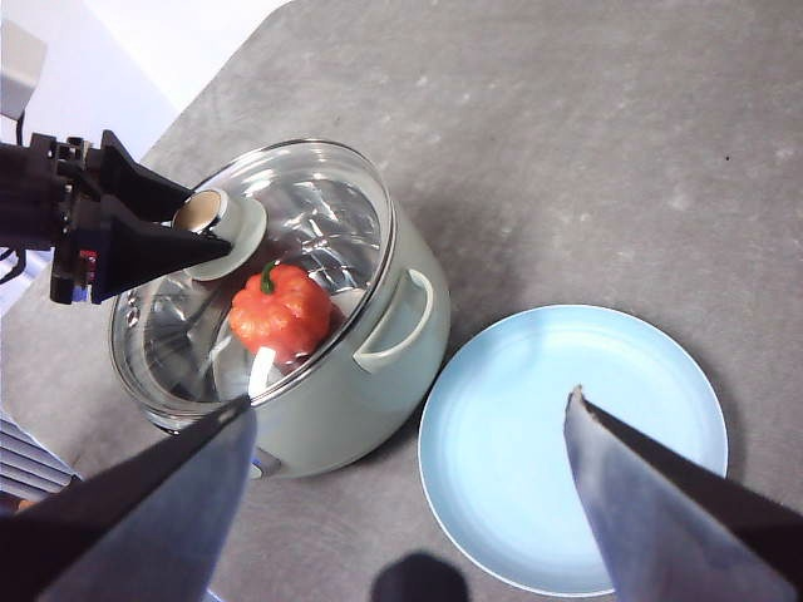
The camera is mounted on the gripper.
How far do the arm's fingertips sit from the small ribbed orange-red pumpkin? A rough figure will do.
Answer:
31 centimeters
